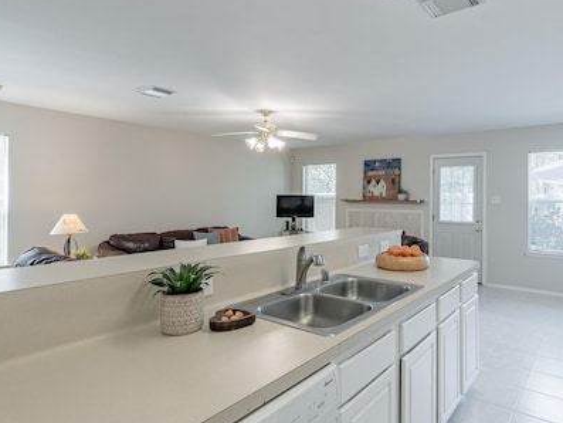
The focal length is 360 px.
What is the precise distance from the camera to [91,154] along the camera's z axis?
17.6ft

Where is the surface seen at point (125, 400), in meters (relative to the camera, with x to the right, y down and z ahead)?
(-0.35, 0.45, 0.97)

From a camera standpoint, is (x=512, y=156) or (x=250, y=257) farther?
(x=512, y=156)

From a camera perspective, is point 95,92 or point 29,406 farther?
point 95,92

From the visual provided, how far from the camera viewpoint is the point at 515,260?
4.76 meters

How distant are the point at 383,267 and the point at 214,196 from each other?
4.79 meters

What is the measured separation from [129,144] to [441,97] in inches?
173

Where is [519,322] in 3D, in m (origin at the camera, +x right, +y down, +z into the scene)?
(2.59, 1.21, 3.56)

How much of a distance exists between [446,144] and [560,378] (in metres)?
3.90

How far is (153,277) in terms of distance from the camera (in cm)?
149

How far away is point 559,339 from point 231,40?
3.83 meters

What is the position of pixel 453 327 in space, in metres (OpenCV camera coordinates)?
(1.02, 0.68, 2.02)

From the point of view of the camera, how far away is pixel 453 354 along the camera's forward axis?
2026mm

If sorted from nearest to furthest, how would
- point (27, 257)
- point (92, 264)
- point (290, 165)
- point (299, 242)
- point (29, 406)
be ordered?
point (29, 406) < point (92, 264) < point (299, 242) < point (27, 257) < point (290, 165)

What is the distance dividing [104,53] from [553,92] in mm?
3879

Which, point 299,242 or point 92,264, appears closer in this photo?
point 92,264

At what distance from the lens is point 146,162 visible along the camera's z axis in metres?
5.90

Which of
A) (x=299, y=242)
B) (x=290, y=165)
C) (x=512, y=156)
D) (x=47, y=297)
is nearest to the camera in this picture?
(x=47, y=297)

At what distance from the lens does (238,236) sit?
618cm

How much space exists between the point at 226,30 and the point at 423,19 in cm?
121

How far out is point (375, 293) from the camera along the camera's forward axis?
6.64ft

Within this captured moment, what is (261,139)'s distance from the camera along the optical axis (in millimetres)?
4488

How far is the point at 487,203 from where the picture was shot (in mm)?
5014
